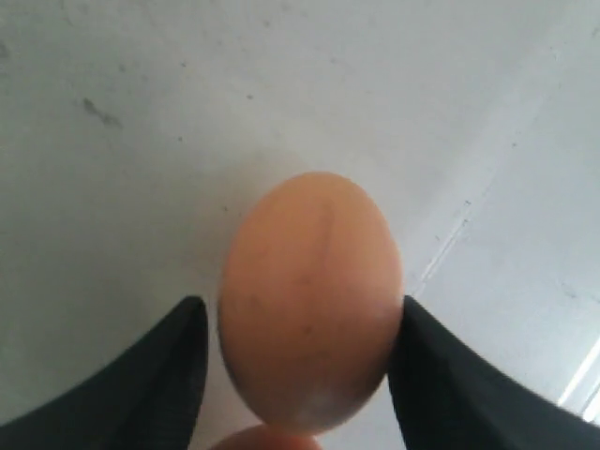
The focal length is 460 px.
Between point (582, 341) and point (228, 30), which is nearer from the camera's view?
point (228, 30)

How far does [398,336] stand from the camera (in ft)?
0.34

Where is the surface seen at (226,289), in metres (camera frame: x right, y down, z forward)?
(-0.015, 0.018, 0.099)

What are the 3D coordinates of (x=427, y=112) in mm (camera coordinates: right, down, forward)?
(37, -27, 134)

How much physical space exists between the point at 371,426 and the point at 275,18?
130mm

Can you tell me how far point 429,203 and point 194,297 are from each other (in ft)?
0.25

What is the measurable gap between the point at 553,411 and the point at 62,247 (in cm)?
10.5

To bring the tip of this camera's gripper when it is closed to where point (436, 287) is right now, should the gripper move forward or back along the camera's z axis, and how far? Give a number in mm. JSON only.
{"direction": "forward", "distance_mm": 30}

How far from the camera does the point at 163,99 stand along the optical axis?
11.1cm

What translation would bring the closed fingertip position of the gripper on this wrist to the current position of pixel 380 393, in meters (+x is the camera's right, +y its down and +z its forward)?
(0.028, 0.031, 0.035)

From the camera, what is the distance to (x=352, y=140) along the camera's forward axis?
0.13 meters

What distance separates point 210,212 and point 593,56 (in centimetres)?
13.1

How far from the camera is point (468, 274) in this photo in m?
0.15

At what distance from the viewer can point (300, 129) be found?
0.405ft

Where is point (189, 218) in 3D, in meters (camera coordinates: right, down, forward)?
(-0.028, 0.004, 0.119)

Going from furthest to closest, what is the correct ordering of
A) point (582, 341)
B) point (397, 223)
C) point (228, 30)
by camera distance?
point (582, 341) → point (397, 223) → point (228, 30)

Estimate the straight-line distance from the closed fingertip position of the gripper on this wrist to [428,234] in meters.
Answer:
0.05

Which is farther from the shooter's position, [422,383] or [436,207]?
[436,207]

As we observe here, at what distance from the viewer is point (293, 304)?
9.0 centimetres

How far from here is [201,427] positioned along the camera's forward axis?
0.14 m

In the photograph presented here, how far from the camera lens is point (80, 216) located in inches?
4.36

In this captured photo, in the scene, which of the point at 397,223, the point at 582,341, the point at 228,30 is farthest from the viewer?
the point at 582,341

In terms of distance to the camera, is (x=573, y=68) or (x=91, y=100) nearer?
(x=91, y=100)

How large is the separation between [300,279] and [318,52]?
0.06m

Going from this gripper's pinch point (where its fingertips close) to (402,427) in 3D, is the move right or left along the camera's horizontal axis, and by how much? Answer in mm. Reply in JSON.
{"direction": "right", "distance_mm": 24}

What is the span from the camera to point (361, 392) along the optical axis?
0.10 metres
